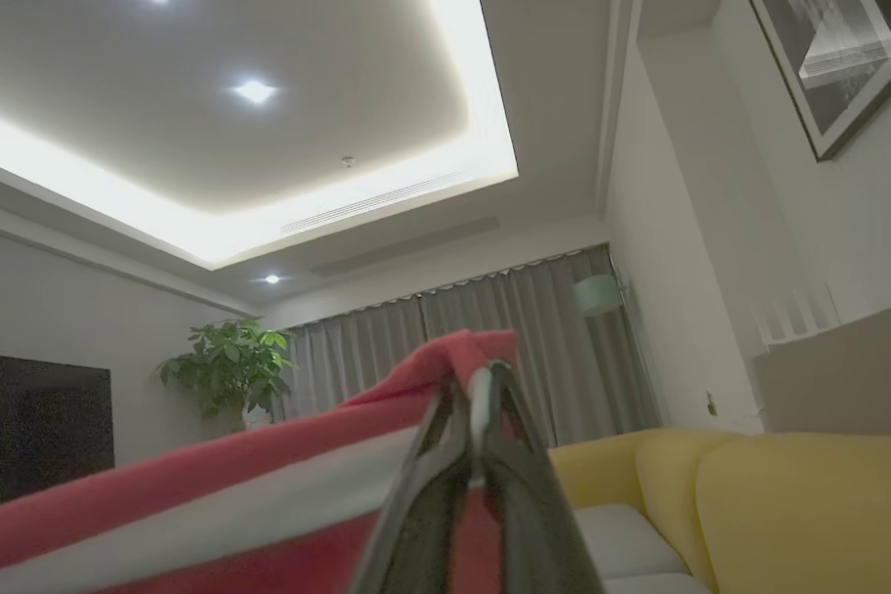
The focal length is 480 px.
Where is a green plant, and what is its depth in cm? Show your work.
Pixel: (227, 371)
Edge pixels: (222, 322), (229, 407)
Apparent span = √((229 - 222)² + (407 - 322)²) = 85 px
Real span ≈ 57.7 cm
Distance = focal length × real span / apparent span = 480 × 57.7 / 85 = 325.8 cm
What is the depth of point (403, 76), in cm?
221.2
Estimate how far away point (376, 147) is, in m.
2.683
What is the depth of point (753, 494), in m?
0.882
